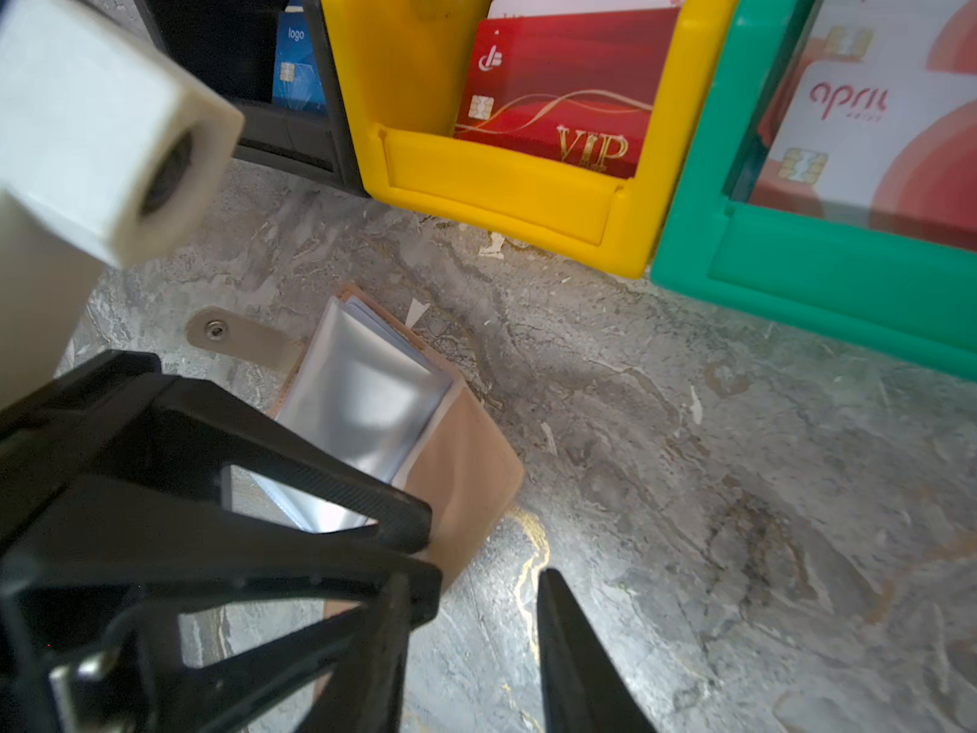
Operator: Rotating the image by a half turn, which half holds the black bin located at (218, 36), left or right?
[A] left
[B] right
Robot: [B]
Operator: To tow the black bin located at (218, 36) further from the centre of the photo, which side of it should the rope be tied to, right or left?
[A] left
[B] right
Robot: [A]
